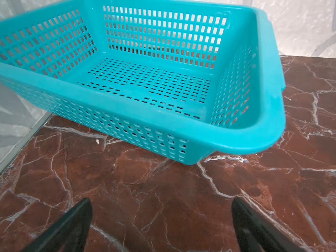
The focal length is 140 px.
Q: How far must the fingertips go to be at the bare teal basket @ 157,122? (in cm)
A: 5.4
